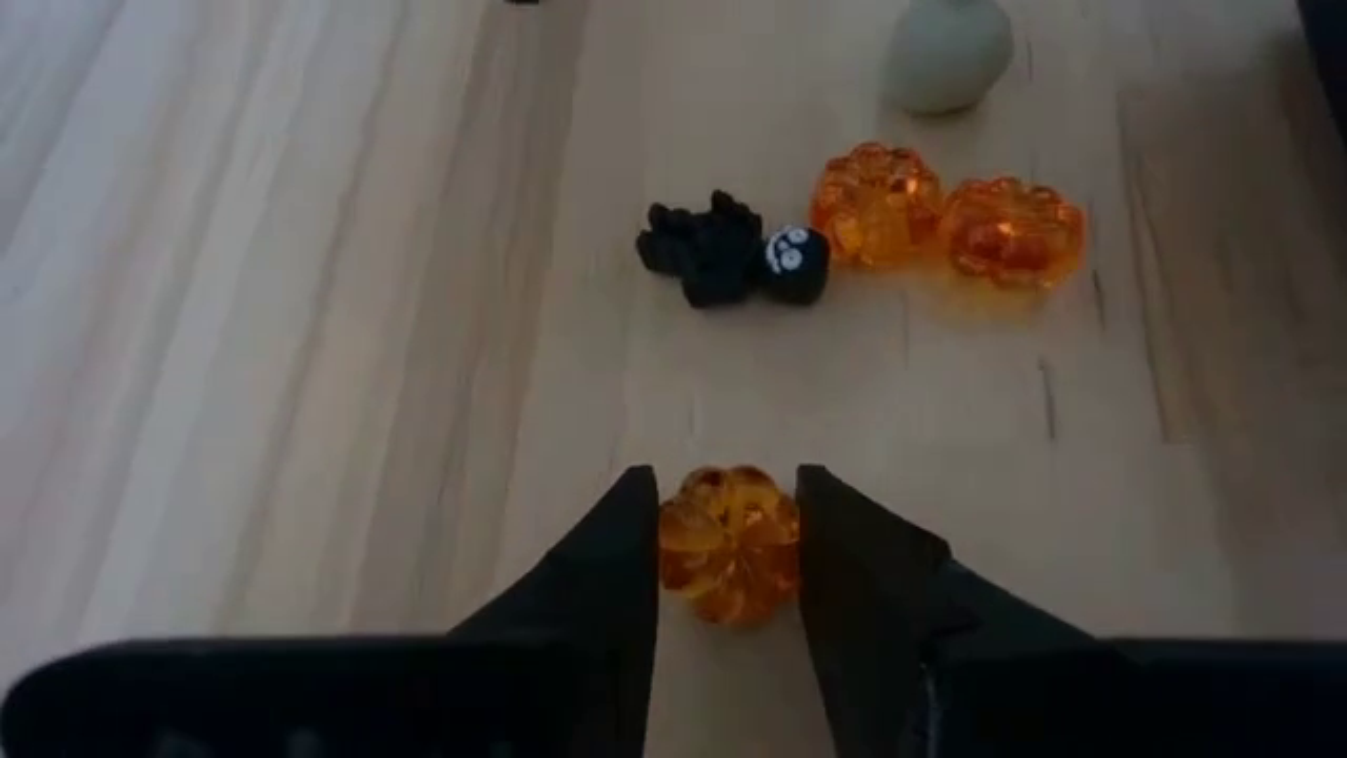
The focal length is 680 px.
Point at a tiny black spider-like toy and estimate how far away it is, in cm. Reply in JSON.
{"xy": [704, 249], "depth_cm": 12.3}
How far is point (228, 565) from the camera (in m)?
0.126
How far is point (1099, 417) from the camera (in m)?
0.109
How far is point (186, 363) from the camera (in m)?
0.145
